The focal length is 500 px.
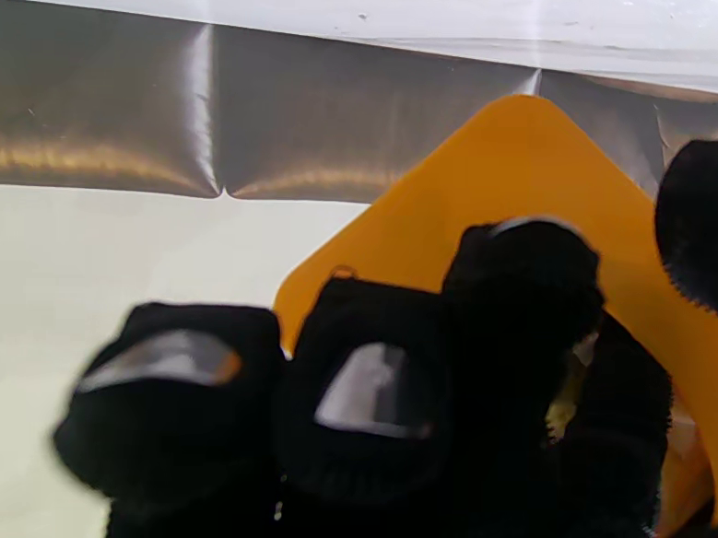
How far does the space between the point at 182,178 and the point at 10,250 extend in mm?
173

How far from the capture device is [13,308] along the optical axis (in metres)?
0.558

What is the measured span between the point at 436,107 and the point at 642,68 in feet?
0.837

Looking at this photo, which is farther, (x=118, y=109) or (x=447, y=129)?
(x=447, y=129)

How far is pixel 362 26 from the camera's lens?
0.490m

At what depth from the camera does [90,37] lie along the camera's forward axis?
532 millimetres

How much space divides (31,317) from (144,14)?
12.84 inches

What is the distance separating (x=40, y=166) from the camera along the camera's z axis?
545mm

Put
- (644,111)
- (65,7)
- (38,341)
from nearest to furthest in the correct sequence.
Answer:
(65,7) < (38,341) < (644,111)

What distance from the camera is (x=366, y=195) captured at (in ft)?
2.022

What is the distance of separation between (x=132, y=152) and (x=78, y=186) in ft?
0.201

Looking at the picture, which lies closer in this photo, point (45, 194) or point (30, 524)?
point (45, 194)

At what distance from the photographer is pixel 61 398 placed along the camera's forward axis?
0.581 metres

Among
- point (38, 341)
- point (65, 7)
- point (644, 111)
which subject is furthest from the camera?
point (644, 111)

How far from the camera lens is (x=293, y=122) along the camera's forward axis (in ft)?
1.913

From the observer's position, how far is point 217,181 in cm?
57.9

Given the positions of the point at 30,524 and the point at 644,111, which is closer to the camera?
the point at 30,524

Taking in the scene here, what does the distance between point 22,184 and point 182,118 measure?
0.162m

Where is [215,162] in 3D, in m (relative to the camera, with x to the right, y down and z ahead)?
(-0.153, -0.117, 0.575)

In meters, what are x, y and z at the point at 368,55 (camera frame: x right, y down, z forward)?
(0.013, -0.248, 0.582)

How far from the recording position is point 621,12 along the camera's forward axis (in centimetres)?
35.9

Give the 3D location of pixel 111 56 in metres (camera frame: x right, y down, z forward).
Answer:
(-0.244, -0.213, 0.538)

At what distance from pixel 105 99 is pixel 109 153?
2.12 inches
